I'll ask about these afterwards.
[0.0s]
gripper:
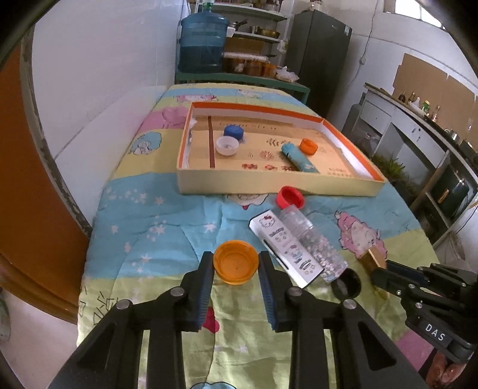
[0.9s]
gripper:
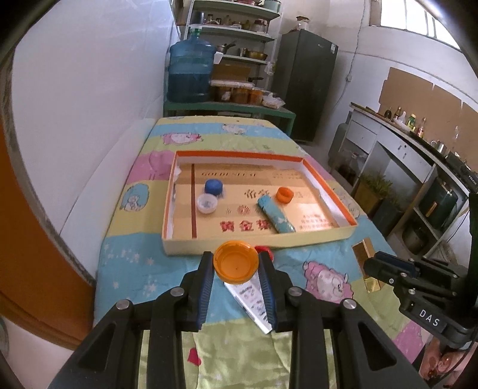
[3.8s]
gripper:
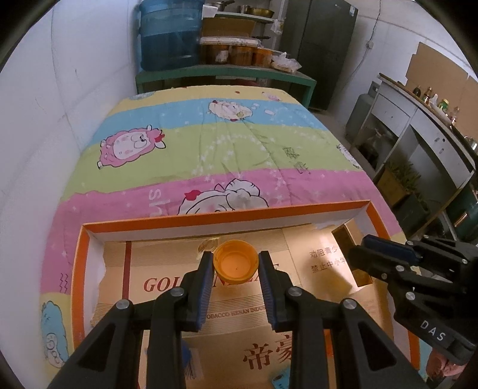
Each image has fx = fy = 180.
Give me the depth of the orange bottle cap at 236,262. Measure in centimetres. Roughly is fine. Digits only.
12
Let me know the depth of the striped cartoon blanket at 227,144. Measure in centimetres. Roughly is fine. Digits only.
25
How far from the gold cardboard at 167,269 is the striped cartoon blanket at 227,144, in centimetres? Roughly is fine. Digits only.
19
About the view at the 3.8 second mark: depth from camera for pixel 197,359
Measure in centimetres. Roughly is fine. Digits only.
10
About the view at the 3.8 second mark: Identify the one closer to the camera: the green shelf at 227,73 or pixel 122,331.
pixel 122,331
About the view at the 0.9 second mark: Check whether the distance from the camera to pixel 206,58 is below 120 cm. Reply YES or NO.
YES
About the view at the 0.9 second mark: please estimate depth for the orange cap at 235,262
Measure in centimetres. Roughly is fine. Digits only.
12
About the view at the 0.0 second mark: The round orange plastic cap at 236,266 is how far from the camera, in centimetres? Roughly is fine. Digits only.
12
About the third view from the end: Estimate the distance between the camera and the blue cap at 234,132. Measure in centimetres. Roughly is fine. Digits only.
25
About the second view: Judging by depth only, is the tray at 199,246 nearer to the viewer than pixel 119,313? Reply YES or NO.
NO
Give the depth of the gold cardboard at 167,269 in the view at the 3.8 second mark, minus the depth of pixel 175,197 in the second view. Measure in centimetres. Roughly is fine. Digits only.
-14
